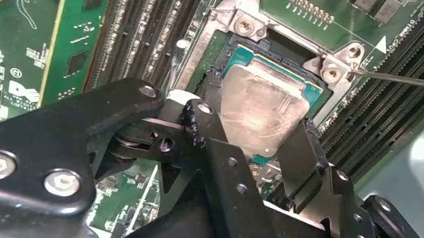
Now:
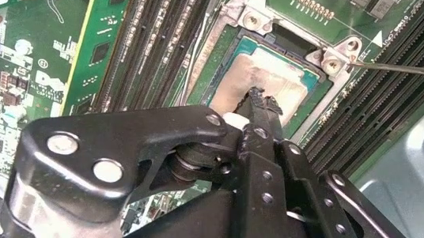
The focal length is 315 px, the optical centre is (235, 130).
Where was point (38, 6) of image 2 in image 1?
[6, 11]
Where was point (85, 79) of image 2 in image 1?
[60, 92]
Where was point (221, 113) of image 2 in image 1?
hidden
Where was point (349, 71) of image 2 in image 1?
[350, 80]
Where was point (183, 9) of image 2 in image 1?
[168, 14]
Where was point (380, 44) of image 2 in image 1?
[384, 50]
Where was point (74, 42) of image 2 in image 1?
[48, 50]
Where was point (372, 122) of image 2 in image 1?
[375, 133]
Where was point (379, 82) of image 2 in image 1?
[382, 91]
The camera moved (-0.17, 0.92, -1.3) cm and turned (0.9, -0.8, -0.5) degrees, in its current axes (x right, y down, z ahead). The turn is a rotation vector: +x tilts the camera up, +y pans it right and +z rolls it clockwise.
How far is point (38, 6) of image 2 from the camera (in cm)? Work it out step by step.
In image 1: (6, 11)
Lens distortion: too large to triangulate
Depth by eye ~ 15.1 cm
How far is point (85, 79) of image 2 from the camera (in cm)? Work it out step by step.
In image 1: (60, 92)
Lens distortion: small
Corrected for the turn = (60, 92) rotated by (-0.9, 0.8, 0.5) degrees = (66, 96)
Shift in x = 66 - 85 = -19 px
Pixels from centre = 66 - 235 = -169 px
Depth = (focal length * move right - pixels from centre * move ahead) / shift = (315 * (-0.17) - (-169) * (-1.3)) / (-19) = (-53.55 - 219.7) / (-19) = -273.25 / (-19) = 14.4 cm
